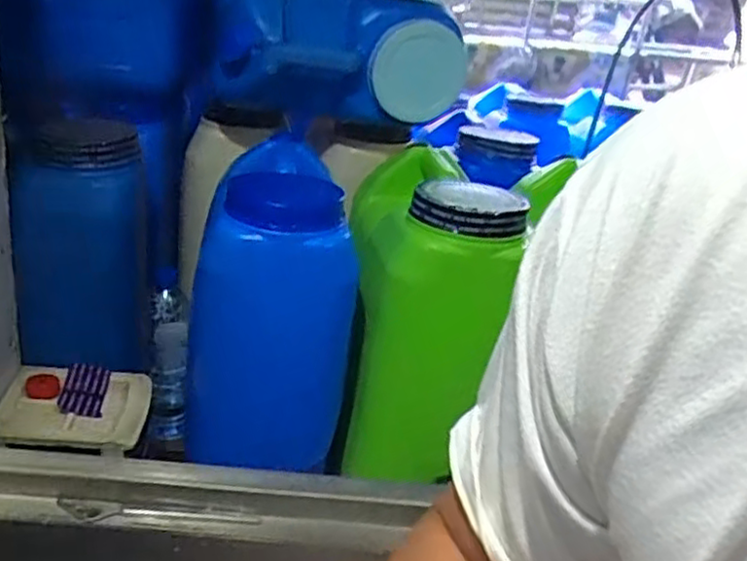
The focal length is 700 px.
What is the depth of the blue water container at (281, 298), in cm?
79.4
